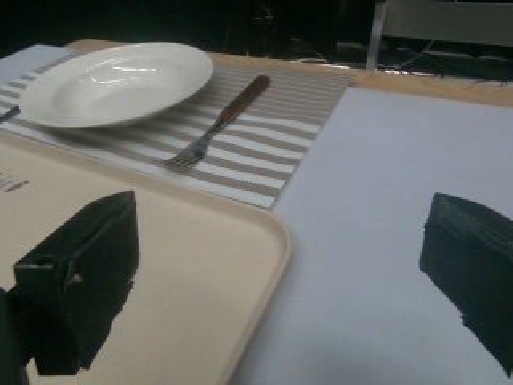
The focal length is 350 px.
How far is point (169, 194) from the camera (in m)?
0.280
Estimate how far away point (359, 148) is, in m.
0.314
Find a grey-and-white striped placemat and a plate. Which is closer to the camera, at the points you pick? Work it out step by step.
Grey-and-white striped placemat: at (260, 146), depth ≈ 33.0 cm
Plate: at (111, 87), depth ≈ 44.0 cm
Comparison: 33.0 < 44.0
Answer: grey-and-white striped placemat
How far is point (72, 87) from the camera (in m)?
0.420
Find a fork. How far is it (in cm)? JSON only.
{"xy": [191, 154], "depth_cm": 32.6}
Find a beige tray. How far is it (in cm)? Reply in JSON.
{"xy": [215, 243], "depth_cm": 24.3}
